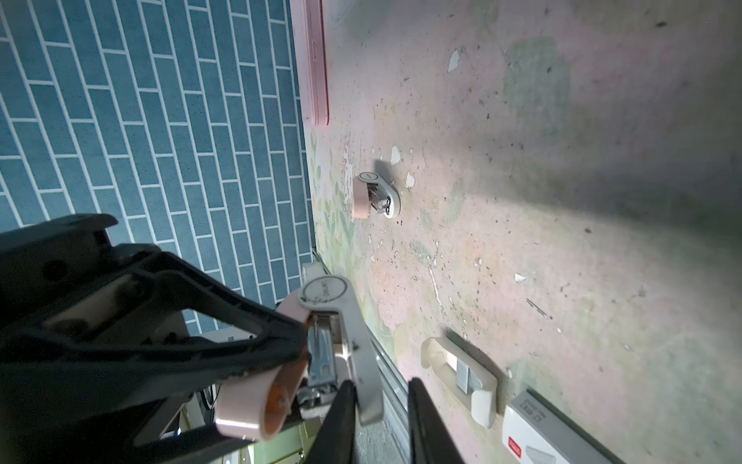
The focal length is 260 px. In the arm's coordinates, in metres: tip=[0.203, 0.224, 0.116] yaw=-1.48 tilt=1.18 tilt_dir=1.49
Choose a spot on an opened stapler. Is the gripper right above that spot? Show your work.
Opened stapler: pixel (363, 361)
Going straight down, the gripper lands at: (563, 322)
Error right in the image ≈ 0.000 m
Error up in the image ≈ 0.014 m (measured parallel to the ground, though from here the point appears below the landing spot)
Image right, in the arm's axes = (cos(yaw), sin(yaw)) = (cos(-1.48), sin(-1.48)) = (0.091, -0.996)
Image up, in the arm's axes = (-sin(yaw), cos(yaw)) = (0.996, 0.091)
Move = error right × image right + error up × image up = 0.000 × (0.091, -0.996) + 0.014 × (0.996, 0.091) = (0.014, 0.001) m
Goal = tip + move = (0.203, 0.224) + (0.014, 0.001) = (0.217, 0.225) m
Distance to move = √(0.014² + 0.001²) = 0.014 m
Lined up (within 0.02 m)? 0.014 < 0.02, so yes
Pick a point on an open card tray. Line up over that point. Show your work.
Open card tray: pixel (435, 353)
Going straight down, the gripper lands at: (563, 322)
Error right in the image ≈ -0.088 m
Error up in the image ≈ -0.080 m
Image right, in the arm's axes = (cos(yaw), sin(yaw)) = (cos(-1.48), sin(-1.48)) = (0.091, -0.996)
Image up, in the arm's axes = (-sin(yaw), cos(yaw)) = (0.996, 0.091)
Move = error right × image right + error up × image up = -0.088 × (0.091, -0.996) + (-0.080) × (0.996, 0.091) = (-0.088, 0.080) m
Goal = tip + move = (0.203, 0.224) + (-0.088, 0.080) = (0.115, 0.304) m
Distance to move = √((-0.088)² + 0.080²) = 0.119 m
Lined up to begin with (within 0.02 m)? 0.119 ≥ 0.02, so no
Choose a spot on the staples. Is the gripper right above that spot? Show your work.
Staples: pixel (464, 376)
Going straight down, the gripper lands at: (563, 322)
Error right in the image ≈ -0.056 m
Error up in the image ≈ -0.078 m
Image right, in the arm's axes = (cos(yaw), sin(yaw)) = (cos(-1.48), sin(-1.48)) = (0.091, -0.996)
Image up, in the arm's axes = (-sin(yaw), cos(yaw)) = (0.996, 0.091)
Move = error right × image right + error up × image up = -0.056 × (0.091, -0.996) + (-0.078) × (0.996, 0.091) = (-0.083, 0.049) m
Goal = tip + move = (0.203, 0.224) + (-0.083, 0.049) = (0.120, 0.273) m
Distance to move = √((-0.083)² + 0.049²) = 0.096 m
Lined up (within 0.02 m)? 0.096 ≥ 0.02, so no
